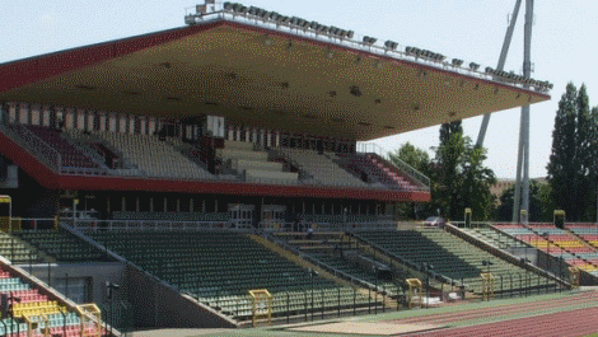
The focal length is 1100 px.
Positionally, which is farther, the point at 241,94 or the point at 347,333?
the point at 241,94

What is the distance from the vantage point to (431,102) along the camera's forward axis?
60404 millimetres

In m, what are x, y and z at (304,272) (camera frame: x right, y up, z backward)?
(0.26, -4.76, -50.29)

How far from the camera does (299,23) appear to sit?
151 ft

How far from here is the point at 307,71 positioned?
51.0 meters

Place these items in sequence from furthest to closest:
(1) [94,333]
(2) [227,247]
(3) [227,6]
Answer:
(2) [227,247], (3) [227,6], (1) [94,333]

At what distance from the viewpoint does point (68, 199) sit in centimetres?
4853

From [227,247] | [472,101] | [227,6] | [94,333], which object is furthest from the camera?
[472,101]

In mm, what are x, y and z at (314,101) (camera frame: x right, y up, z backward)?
(835, 3516, -57765)

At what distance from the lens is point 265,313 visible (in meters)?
43.2

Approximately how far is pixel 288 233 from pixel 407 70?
10.4 metres

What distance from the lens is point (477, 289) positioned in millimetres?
56783

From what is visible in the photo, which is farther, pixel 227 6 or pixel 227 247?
pixel 227 247

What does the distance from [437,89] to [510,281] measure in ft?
37.6

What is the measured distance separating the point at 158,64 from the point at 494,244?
3094 centimetres

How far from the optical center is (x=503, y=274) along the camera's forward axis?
6205 cm

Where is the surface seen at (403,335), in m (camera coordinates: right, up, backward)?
(3.65, -5.79, -38.16)

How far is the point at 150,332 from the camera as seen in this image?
39308 millimetres

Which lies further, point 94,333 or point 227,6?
point 227,6

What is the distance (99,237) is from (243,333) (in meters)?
9.61

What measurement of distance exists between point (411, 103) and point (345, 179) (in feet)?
21.8

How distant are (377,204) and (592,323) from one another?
2704cm

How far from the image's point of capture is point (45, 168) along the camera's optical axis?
46.5 m
